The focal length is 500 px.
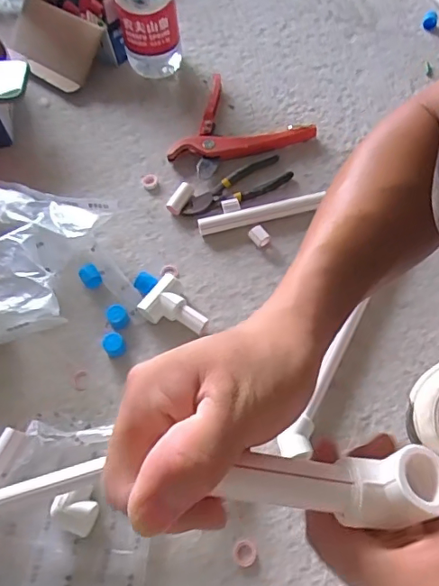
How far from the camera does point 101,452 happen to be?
53.5cm

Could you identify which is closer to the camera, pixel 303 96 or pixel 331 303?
pixel 331 303

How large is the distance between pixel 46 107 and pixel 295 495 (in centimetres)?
73.0

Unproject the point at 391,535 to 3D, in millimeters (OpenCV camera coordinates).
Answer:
(78, 108, 234)

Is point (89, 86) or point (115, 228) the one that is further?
point (89, 86)

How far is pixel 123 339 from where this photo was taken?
1.952ft

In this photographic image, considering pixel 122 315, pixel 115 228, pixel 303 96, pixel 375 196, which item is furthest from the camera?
pixel 303 96

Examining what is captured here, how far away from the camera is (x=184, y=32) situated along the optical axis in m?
0.839

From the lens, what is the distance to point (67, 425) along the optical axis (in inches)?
21.50

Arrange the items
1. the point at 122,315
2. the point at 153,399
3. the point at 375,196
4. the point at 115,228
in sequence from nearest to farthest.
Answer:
the point at 153,399
the point at 375,196
the point at 122,315
the point at 115,228

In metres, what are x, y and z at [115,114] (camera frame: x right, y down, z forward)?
(-0.157, -0.272, 0.750)

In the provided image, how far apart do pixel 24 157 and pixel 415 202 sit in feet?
1.885

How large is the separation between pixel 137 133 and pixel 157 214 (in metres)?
0.152

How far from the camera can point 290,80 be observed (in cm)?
78.0

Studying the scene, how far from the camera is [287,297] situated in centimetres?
27.9

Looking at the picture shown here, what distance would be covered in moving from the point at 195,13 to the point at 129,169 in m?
0.364

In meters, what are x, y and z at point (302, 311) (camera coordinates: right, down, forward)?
(0.044, 0.009, 0.267)

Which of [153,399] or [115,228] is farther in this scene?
[115,228]

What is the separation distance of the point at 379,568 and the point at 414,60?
2.593ft

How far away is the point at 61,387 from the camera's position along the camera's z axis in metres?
0.574

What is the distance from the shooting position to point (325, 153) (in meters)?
0.700

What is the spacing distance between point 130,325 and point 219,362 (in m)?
0.386

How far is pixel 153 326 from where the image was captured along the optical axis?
59.4 centimetres
